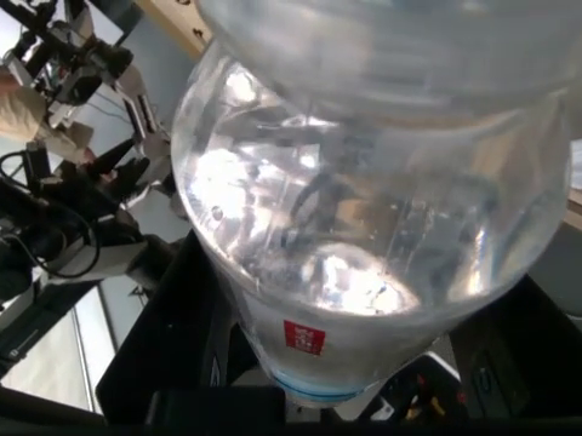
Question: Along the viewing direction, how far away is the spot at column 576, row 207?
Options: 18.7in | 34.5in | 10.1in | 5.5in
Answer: 18.7in

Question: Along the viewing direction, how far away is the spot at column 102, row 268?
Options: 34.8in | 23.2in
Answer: 23.2in

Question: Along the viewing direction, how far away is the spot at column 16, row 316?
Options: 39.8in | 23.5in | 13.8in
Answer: 23.5in

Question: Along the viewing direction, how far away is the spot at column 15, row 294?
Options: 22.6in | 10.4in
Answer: 22.6in

